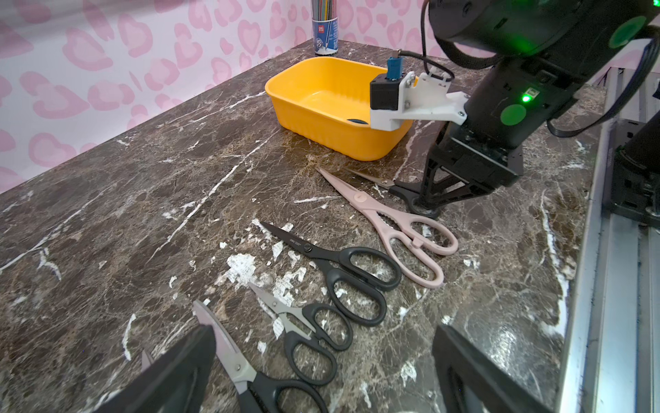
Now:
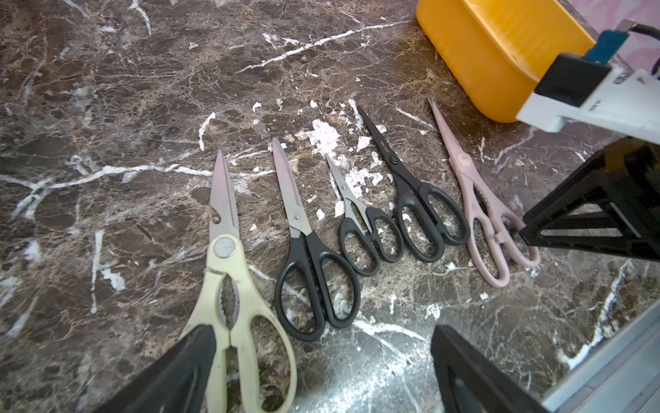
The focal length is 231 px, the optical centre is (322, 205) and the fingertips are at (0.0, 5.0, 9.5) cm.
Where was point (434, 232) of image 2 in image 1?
[370, 291]
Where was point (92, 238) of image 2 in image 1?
out of view
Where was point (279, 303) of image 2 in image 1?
out of view
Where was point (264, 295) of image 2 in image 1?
out of view
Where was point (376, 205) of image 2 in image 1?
[310, 301]
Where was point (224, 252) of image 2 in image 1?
out of view
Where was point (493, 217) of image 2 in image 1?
[404, 229]
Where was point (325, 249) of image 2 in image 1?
[277, 384]
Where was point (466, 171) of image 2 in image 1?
[366, 205]
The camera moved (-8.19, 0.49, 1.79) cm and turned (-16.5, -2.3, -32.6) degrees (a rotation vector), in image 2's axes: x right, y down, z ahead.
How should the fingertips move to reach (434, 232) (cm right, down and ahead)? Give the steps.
Same point in image 1: (370, 291)
Lens distortion: small
Without the rotation = (370, 291) rotated by (16.5, 2.3, 32.6) degrees = (343, 238)
Shift in x = 343 - 434 = -91 px
Pixels from centre = 343 - 322 = 21 px
Depth = (focal length · move right - pixels from centre · move ahead) / shift = (231 · (-8.19) - 21 · 1.79) / (-91) = (-1891.89 - 37.59) / (-91) = -1929.48 / (-91) = 21.2 cm
Right of the camera ≈ 10.2 cm
Down from the camera ≈ 2.3 cm
Offset = (right, down, depth) - fingertips = (10.2, 2.3, 21.2) - (0.0, 5.0, 9.5) = (10.2, -2.7, 11.7) cm
If I closed now, would that point be between the fingertips? no
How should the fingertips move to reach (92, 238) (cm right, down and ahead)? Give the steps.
Same point in image 1: out of view, so can't triangulate
Depth ≈ 17.1 cm
Right of the camera ≈ -17.1 cm
Down from the camera ≈ 2.3 cm
Offset = (right, down, depth) - fingertips = (-17.1, 2.3, 17.1) - (0.0, 5.0, 9.5) = (-17.1, -2.7, 7.6) cm
If I closed now, would that point be between the fingertips? no
